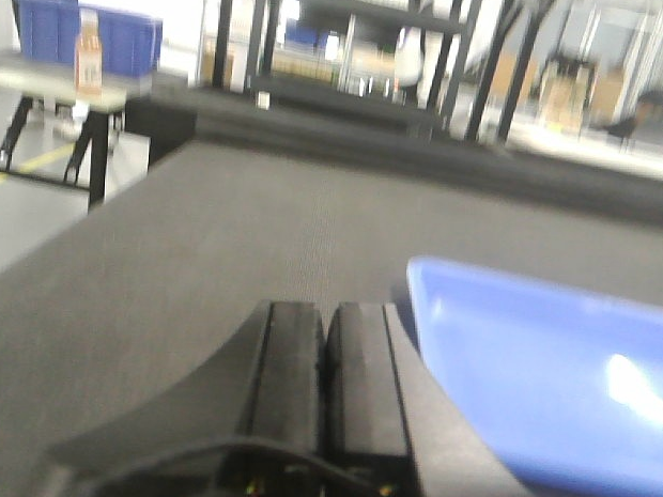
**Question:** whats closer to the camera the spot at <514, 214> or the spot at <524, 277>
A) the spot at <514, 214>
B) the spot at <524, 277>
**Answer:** B) the spot at <524, 277>

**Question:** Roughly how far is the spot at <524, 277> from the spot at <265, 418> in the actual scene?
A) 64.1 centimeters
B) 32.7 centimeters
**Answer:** A) 64.1 centimeters

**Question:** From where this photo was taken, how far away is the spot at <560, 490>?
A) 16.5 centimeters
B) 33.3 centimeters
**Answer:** B) 33.3 centimeters

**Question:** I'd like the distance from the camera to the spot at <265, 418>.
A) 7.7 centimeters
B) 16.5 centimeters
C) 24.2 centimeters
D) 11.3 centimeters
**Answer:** A) 7.7 centimeters

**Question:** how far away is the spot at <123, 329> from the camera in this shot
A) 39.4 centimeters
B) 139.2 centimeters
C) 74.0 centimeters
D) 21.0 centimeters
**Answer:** A) 39.4 centimeters

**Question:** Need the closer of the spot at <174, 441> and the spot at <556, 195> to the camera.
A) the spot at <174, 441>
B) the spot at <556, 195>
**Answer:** A) the spot at <174, 441>

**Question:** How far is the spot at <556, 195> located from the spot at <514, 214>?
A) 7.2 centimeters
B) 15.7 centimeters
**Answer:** B) 15.7 centimeters

